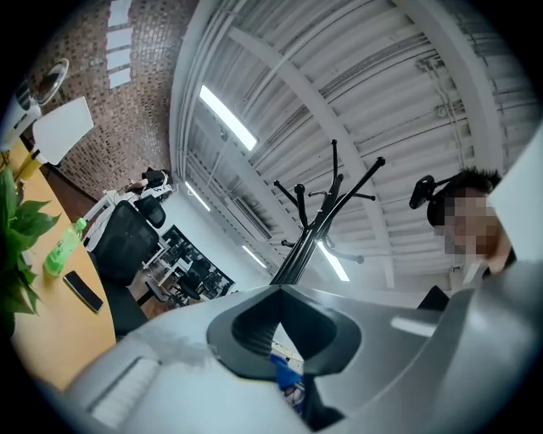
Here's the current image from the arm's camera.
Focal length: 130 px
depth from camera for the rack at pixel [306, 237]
Around 29 centimetres
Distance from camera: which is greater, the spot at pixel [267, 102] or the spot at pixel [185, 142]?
The spot at pixel [185, 142]
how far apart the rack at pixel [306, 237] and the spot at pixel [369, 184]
Around 164 centimetres
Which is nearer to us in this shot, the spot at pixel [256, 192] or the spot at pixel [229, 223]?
The spot at pixel [256, 192]
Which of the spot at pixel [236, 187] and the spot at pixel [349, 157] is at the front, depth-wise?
The spot at pixel [349, 157]
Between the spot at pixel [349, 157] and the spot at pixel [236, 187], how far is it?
Around 269 centimetres
